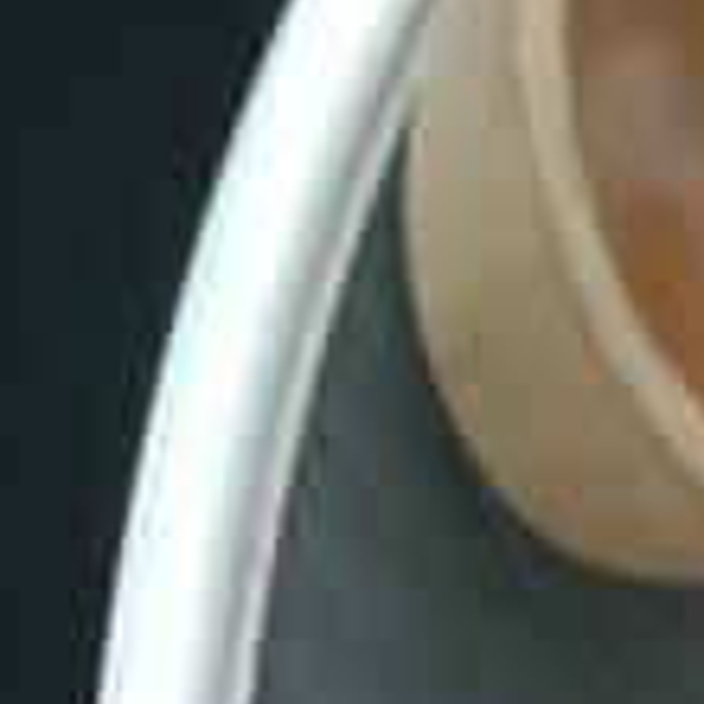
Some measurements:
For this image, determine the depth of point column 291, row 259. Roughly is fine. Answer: 192 mm
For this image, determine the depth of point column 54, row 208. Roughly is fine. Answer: 378 mm
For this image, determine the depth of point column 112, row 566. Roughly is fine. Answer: 369 mm
